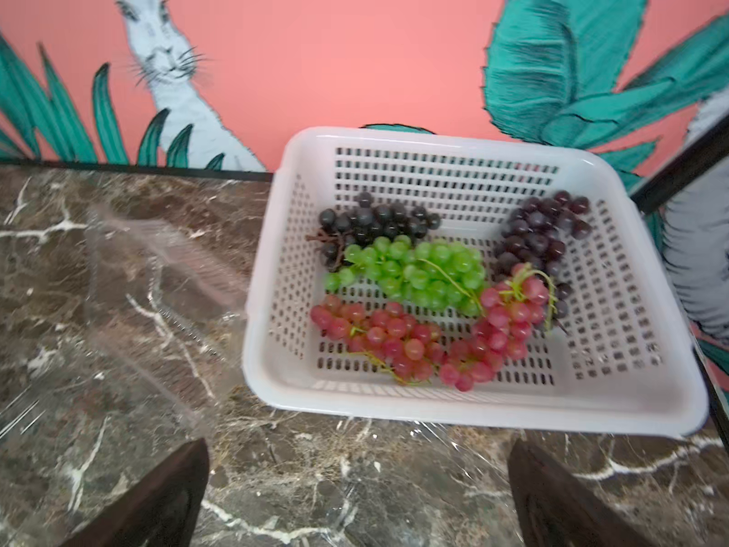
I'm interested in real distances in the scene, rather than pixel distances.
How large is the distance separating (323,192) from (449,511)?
0.33m

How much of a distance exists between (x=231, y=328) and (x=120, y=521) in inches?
11.39

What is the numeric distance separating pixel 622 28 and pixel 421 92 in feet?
0.63

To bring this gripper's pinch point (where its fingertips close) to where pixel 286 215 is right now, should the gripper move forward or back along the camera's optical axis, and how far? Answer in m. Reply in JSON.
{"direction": "forward", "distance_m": 0.189}

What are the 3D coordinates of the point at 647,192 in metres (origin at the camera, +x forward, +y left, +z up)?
(0.472, -0.421, 0.113)

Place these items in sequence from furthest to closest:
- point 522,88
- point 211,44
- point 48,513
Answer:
point 522,88 > point 211,44 > point 48,513

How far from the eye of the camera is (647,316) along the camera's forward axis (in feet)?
0.90

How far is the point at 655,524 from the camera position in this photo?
0.940 feet

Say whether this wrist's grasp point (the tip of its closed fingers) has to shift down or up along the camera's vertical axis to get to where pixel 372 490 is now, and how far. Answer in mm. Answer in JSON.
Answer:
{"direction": "down", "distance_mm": 133}

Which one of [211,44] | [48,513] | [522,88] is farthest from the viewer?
[522,88]

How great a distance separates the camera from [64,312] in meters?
0.32

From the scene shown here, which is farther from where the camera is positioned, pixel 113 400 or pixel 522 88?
pixel 522 88

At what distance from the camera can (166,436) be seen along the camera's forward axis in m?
0.28

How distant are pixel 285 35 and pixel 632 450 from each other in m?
0.53

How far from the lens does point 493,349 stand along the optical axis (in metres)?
0.30

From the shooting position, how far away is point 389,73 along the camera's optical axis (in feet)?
1.14

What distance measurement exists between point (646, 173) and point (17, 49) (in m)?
0.79

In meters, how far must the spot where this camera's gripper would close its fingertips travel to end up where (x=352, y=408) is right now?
0.12

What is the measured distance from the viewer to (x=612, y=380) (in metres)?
0.29

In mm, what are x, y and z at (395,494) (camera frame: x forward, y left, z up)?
(278, -28, -190)

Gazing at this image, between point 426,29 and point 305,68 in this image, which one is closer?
point 426,29

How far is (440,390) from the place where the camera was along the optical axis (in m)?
0.32

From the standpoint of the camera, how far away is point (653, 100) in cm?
36.4

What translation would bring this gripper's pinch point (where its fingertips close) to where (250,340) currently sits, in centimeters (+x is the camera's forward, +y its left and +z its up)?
(13.1, 8.3, 0.6)

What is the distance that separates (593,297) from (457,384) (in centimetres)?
16.9

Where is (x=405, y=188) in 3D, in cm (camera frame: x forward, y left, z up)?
(35.6, -4.6, 9.0)

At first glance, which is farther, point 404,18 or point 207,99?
point 207,99
